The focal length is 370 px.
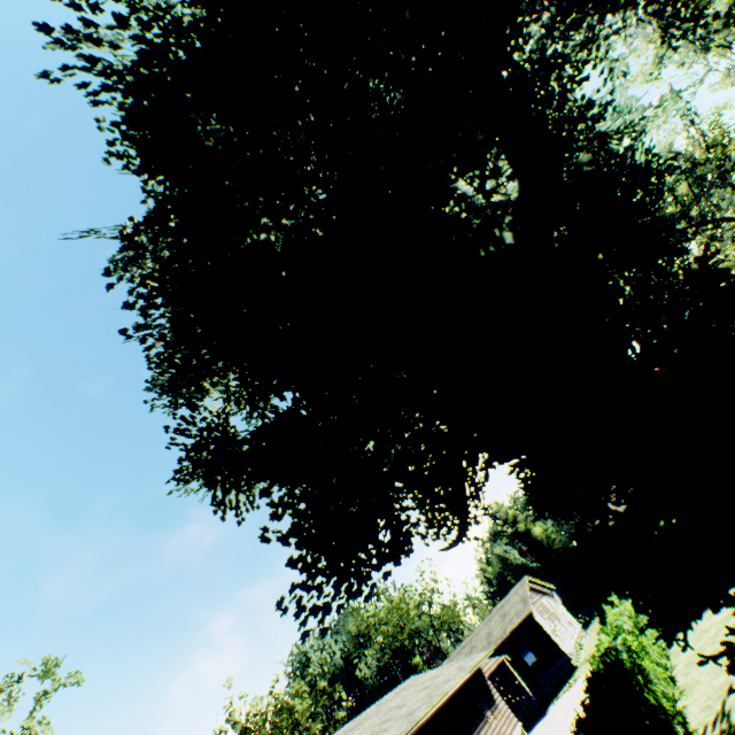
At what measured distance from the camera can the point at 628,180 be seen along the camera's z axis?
18.3 m

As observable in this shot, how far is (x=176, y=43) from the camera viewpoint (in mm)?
10258

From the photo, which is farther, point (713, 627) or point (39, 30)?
point (713, 627)

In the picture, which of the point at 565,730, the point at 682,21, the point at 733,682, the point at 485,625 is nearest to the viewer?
the point at 733,682

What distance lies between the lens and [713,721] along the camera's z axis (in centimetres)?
951

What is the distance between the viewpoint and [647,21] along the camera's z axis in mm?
12758

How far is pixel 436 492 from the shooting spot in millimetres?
13336

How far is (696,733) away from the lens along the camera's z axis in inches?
372

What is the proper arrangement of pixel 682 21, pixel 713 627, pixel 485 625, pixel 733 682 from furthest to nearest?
1. pixel 485 625
2. pixel 713 627
3. pixel 682 21
4. pixel 733 682

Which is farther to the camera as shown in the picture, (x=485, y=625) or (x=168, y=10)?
(x=485, y=625)

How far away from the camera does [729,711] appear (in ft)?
30.6

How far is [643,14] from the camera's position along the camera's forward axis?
11.5m

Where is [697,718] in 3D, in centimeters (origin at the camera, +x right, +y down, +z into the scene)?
(917, 975, 1021)

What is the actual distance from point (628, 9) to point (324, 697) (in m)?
79.2

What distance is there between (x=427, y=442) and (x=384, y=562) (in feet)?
16.2

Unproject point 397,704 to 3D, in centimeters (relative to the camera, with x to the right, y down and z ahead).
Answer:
(168, 1866, 2034)

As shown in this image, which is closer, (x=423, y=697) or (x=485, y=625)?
(x=423, y=697)

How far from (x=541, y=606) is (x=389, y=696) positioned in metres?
17.8

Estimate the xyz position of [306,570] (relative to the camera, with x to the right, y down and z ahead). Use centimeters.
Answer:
(-248, 820, 1486)

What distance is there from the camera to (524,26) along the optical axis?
1305 cm

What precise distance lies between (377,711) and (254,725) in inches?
1748

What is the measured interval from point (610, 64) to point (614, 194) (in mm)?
5733

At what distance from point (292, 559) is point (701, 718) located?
45.0 ft
